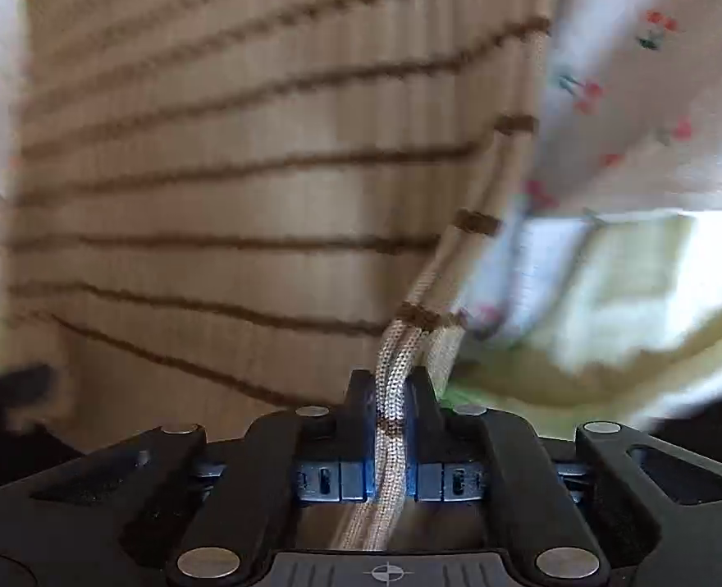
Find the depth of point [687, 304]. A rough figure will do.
14cm
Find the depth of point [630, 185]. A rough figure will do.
13cm
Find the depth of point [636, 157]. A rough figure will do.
13cm
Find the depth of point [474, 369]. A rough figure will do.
18cm
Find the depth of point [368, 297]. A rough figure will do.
19cm
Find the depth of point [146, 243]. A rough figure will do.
26cm
